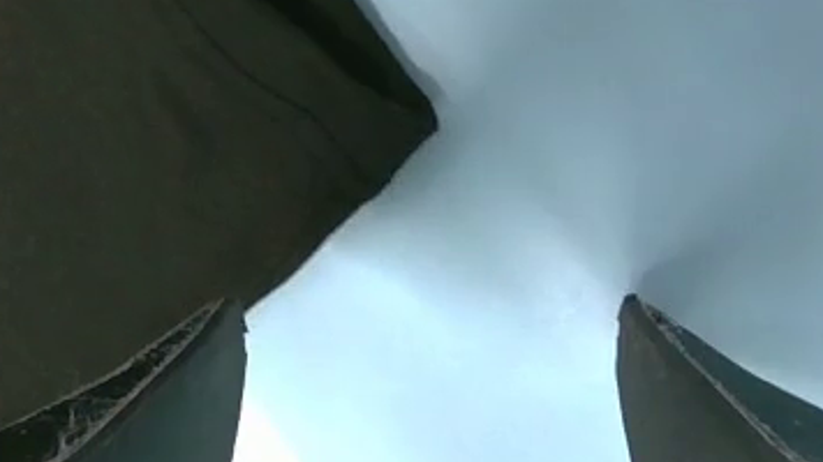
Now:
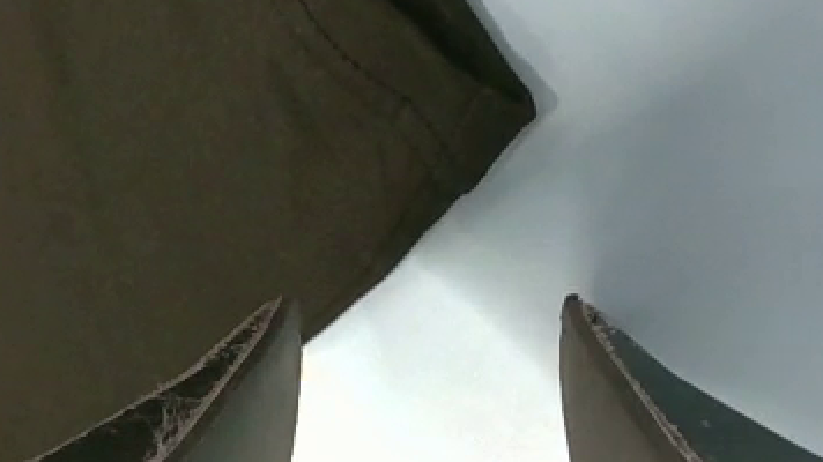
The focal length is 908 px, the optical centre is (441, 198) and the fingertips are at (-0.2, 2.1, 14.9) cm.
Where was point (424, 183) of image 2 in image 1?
[328, 194]
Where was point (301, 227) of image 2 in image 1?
[197, 232]
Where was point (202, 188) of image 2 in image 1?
[81, 192]
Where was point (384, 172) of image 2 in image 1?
[286, 182]
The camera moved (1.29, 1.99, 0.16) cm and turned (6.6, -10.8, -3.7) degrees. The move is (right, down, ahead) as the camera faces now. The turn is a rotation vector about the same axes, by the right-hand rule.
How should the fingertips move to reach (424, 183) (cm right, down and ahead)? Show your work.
In image 1: (328, 194)
Lens distortion: small
With the camera's turn undone = (328, 194) rotated by (-6.6, 10.8, 3.7) degrees = (497, 297)
Disparity in y = 297 - 183 = 114 px
Pixels from centre = 297 - 198 = 99 px
Depth = (focal length * move down - pixels from centre * move ahead) / disparity = (908 * 1.99 - 99 * 0.16) / 114 = (1806.92 - 15.84) / 114 = 1791.08 / 114 = 15.7 cm
Right of the camera = (x - centre x) * depth / focal length = (424 - 441) * 15.7 / 908 = -0.3 cm
Down from the camera = (y - centre y) * depth / focal length = (183 - 198) * 15.7 / 908 = -0.3 cm
Offset = (right, down, depth) - fingertips = (-0.3, -0.3, 15.7) - (-0.2, 2.1, 14.9) = (-0.1, -2.4, 0.8) cm
Would the fingertips close on that exact spot? no
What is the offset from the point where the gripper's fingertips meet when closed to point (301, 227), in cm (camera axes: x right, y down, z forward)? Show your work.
In image 1: (197, 232)
Lens distortion: small
With the camera's turn undone = (197, 232) rotated by (-6.6, 10.8, 3.7) degrees = (367, 325)
Disparity in y = 325 - 227 = 98 px
Pixels from centre = 325 - 198 = 127 px
Depth = (focal length * move down - pixels from centre * move ahead) / disparity = (908 * 1.99 - 127 * 0.16) / 98 = (1806.92 - 20.32) / 98 = 1786.6 / 98 = 18.2 cm
Right of the camera = (x - centre x) * depth / focal length = (301 - 441) * 18.2 / 908 = -2.8 cm
Down from the camera = (y - centre y) * depth / focal length = (227 - 198) * 18.2 / 908 = 0.6 cm
Offset = (right, down, depth) - fingertips = (-2.8, 0.6, 18.2) - (-0.2, 2.1, 14.9) = (-2.6, -1.5, 3.3) cm
Would the fingertips close on that exact spot? no
